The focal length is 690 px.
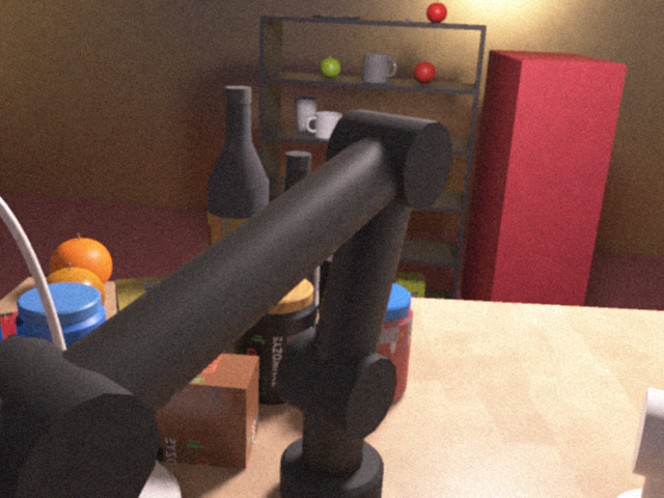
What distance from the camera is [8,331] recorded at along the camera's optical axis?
2.565ft

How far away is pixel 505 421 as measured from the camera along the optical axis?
2.325 ft

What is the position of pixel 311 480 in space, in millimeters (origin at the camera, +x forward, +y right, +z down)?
(553, -16, 187)

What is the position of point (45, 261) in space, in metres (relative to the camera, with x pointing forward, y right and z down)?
(2.726, -1.144, 0.052)

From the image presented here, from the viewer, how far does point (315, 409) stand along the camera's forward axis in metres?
0.532

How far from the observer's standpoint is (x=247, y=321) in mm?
376

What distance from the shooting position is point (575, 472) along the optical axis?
0.635 meters

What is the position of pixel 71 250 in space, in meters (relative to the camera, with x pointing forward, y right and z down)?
(0.926, -0.354, 0.002)

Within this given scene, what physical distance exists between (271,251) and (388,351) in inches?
13.29

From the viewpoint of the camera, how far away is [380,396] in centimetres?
54.3

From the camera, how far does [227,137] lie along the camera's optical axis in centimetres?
82.0

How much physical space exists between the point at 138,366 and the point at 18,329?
0.411 m

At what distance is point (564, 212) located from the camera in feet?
6.454

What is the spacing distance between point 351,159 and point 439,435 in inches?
13.12

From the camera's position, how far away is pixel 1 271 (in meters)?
2.614
